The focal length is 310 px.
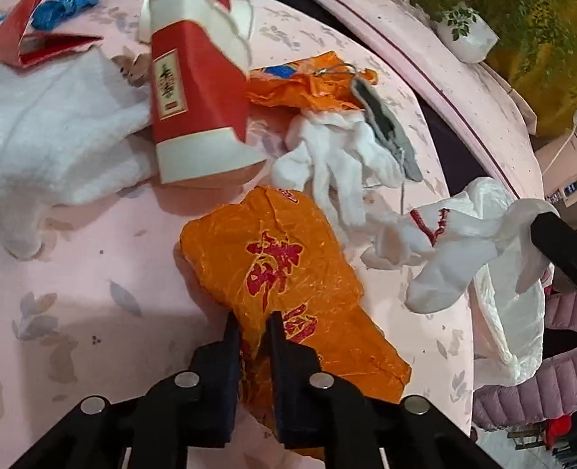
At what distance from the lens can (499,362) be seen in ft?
0.799

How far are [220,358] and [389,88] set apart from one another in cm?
37.0

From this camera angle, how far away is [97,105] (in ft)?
0.346

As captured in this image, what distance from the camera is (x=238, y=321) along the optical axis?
11.0cm

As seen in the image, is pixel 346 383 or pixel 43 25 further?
pixel 43 25

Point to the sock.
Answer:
(445, 240)

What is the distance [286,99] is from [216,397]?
16.7 cm

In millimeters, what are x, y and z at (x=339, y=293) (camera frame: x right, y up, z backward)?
(21, -24, -126)

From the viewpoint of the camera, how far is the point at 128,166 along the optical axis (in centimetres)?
12.7

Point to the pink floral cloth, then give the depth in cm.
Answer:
(2, 316), 8.9 cm

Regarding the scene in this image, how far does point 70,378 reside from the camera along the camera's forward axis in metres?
0.097

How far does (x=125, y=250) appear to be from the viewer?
13.0 cm

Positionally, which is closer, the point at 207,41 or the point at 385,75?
the point at 207,41

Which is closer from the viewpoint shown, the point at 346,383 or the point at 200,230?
the point at 346,383

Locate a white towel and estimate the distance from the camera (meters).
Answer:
(47, 135), 0.085 meters

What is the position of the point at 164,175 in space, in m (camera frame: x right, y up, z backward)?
(-0.051, 0.025, -0.120)

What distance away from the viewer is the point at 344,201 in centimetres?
19.3

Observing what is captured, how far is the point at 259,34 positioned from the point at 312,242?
0.782ft

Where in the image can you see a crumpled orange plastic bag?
(284, 276)

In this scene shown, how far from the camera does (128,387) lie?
108 millimetres

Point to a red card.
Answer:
(9,34)

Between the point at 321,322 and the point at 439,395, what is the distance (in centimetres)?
15.3
